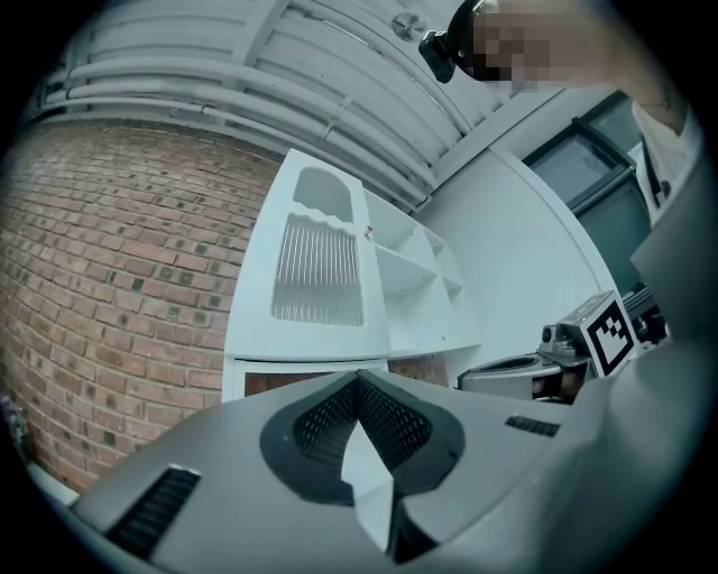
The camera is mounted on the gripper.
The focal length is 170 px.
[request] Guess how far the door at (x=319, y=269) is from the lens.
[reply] around 33.6 cm
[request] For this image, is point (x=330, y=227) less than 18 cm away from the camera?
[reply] no
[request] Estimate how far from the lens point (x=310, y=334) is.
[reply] around 26.2 cm
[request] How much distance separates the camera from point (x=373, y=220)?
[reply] around 79.9 cm
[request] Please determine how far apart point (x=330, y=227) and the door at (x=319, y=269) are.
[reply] around 13.5 cm
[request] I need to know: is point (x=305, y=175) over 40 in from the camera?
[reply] no
